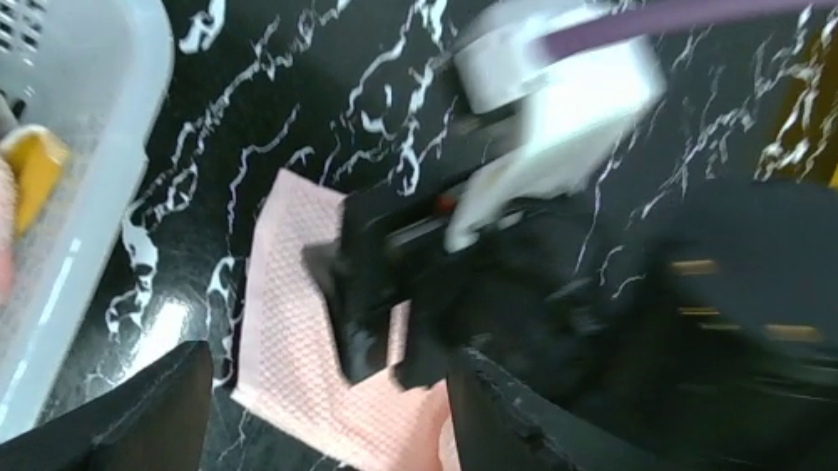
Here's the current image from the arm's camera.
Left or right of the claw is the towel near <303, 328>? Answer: left
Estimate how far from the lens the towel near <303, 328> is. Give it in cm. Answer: about 36.8 centimeters
